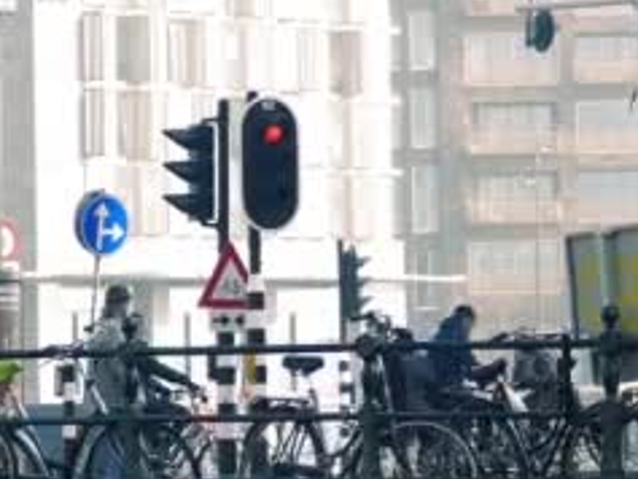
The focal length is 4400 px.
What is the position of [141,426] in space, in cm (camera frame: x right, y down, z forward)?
(-86, 91, 2148)

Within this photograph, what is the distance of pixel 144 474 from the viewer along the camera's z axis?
845 inches

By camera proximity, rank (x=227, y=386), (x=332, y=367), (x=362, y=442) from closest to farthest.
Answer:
(x=362, y=442) → (x=227, y=386) → (x=332, y=367)

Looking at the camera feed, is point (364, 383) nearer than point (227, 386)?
Yes

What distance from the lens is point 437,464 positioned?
21.9 m

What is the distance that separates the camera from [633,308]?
31.6 m

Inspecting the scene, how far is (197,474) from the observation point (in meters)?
21.9

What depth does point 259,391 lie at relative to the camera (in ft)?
102

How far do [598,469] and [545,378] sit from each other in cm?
638

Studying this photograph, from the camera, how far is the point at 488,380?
88.5 ft

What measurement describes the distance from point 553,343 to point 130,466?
212cm

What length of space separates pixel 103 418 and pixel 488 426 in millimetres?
1968

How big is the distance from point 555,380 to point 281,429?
2.56m

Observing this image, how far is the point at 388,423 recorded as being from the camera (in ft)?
71.3

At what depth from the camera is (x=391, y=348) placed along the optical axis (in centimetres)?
2108

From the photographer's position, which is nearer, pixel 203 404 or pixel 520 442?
pixel 520 442

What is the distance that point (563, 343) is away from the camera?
2084 centimetres

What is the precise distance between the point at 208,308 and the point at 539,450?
10026 millimetres

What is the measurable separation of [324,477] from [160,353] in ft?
3.34

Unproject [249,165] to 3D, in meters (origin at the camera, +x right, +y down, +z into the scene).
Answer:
(-0.47, -0.50, 29.94)

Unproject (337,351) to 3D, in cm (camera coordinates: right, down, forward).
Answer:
(9, 54, 2138)

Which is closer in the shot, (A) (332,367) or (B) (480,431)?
(B) (480,431)

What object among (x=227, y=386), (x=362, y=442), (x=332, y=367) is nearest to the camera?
(x=362, y=442)
